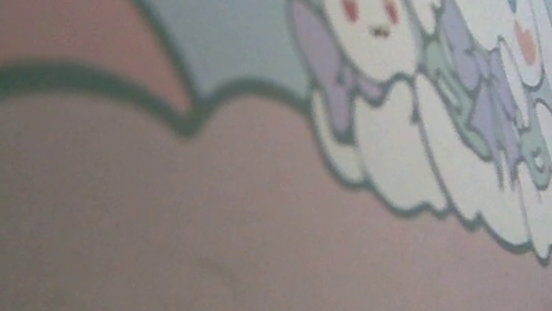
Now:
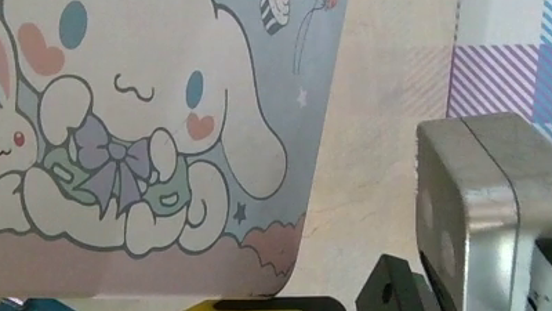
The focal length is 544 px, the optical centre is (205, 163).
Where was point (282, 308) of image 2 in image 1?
moved
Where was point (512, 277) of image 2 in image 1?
out of view
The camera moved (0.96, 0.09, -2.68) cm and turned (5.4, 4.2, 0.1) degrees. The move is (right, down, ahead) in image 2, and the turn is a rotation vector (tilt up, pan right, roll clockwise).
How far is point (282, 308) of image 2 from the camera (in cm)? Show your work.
Same point in image 1: it moved, so can't triangulate
Depth ≈ 15.7 cm
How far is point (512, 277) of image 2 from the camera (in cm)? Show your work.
Same point in image 1: out of view, so can't triangulate
Depth ≈ 10.4 cm
